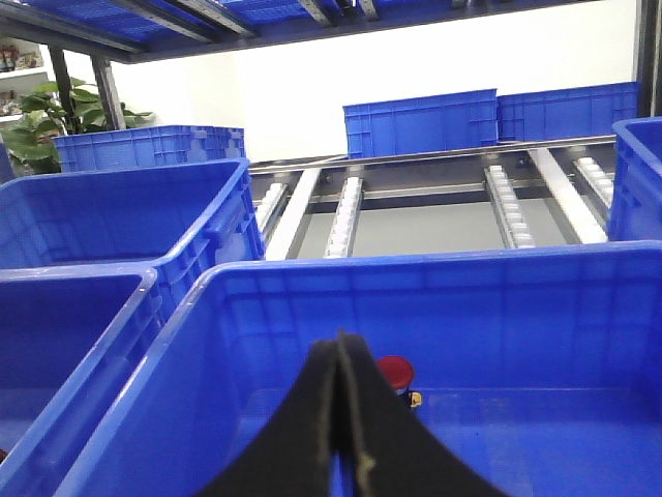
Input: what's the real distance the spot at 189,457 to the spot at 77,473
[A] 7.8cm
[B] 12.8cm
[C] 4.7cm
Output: B
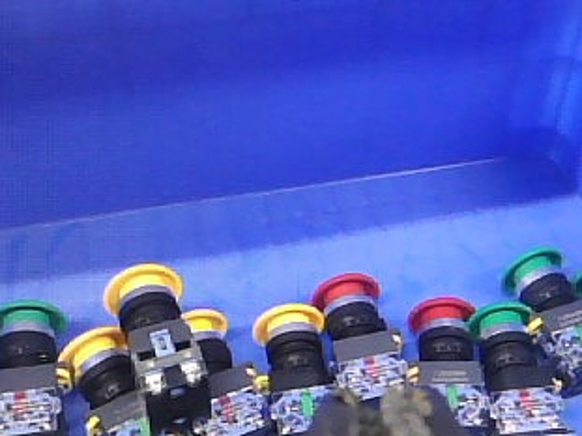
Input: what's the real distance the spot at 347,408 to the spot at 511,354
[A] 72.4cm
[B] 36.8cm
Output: B
